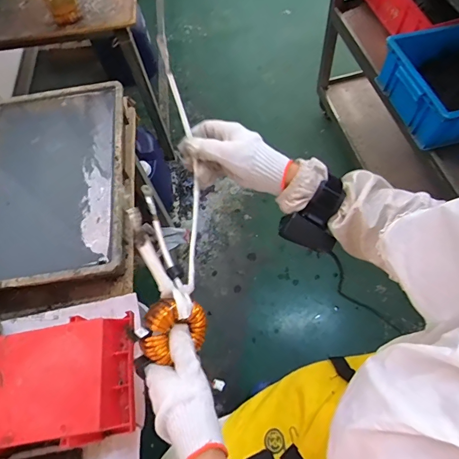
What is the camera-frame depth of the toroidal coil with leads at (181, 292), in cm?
47.2
